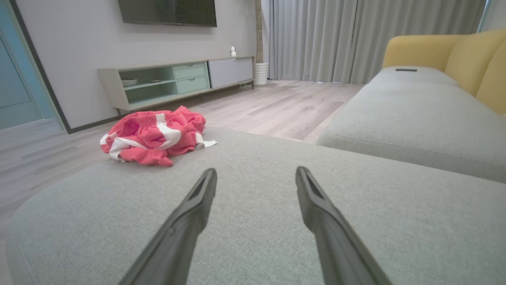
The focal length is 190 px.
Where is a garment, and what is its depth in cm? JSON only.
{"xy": [153, 135], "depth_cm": 37.4}
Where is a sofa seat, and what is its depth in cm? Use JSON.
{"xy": [413, 121], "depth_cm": 57.1}
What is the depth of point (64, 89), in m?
1.65
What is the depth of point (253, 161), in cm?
36.7
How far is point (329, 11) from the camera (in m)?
3.13
